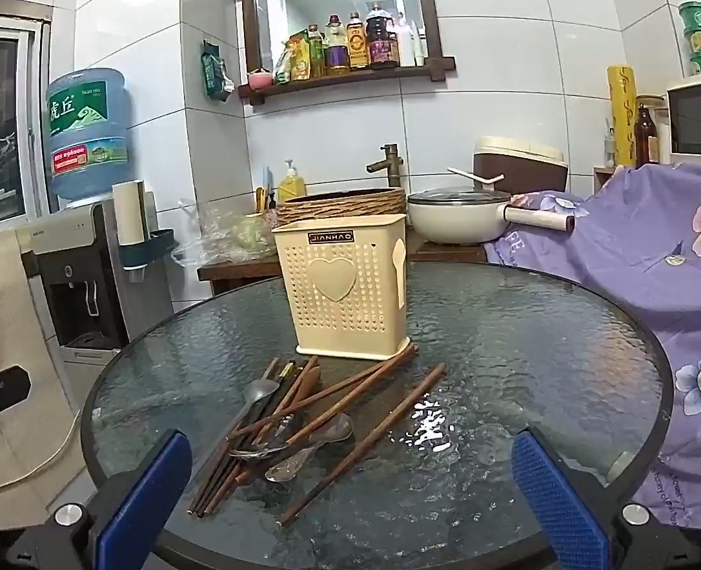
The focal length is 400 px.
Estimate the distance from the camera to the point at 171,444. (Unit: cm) It's roughly 9.4 cm from the lens.
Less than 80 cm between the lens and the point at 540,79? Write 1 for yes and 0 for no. 0
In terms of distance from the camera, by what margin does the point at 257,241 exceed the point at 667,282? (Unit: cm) Roughly 51.6 cm.
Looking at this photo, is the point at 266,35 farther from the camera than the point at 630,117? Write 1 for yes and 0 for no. 1
